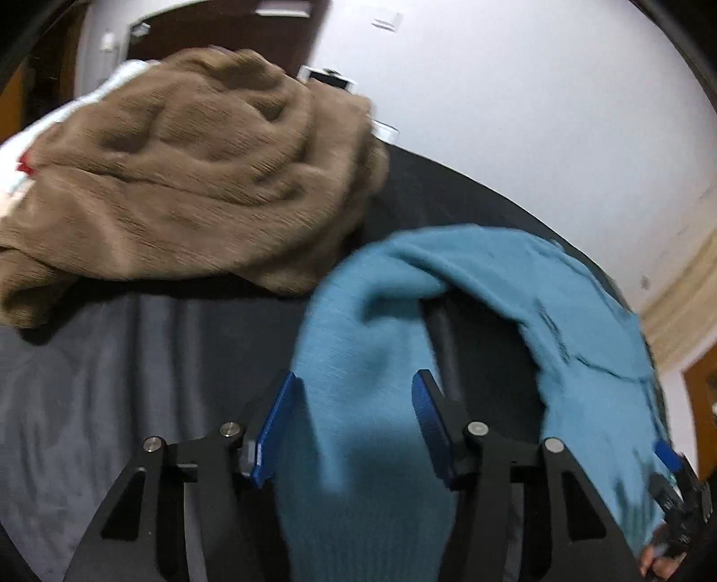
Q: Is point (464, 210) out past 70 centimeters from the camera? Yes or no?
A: no
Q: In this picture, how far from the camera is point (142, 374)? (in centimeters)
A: It's about 11 centimeters away.
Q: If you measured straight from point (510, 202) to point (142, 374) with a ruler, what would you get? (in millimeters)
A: Around 650 millimeters.
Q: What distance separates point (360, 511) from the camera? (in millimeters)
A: Around 101 millimeters.
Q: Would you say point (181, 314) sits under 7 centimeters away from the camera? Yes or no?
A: no
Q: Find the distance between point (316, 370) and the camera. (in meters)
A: That's 0.13 meters.
